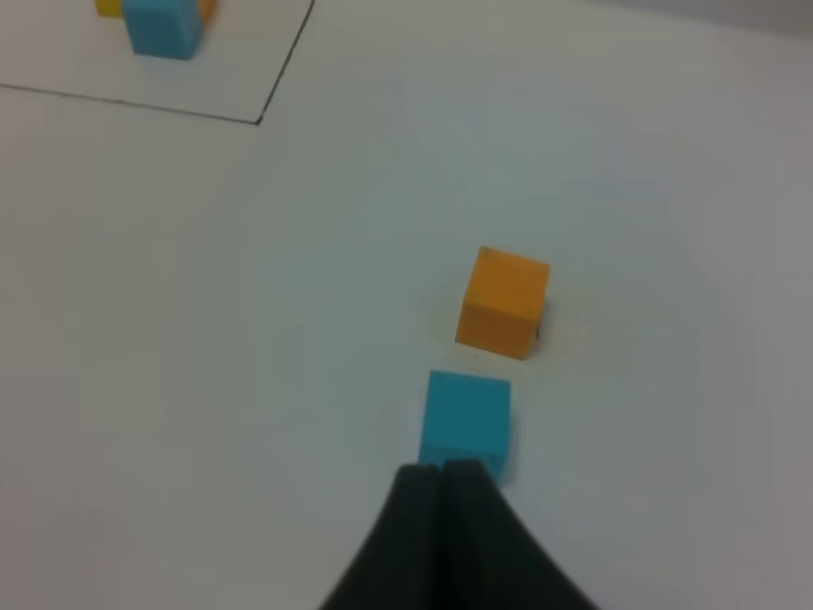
Of the orange cube at pixel (503, 301) and the blue cube at pixel (466, 420), the fingers are closer to the blue cube.
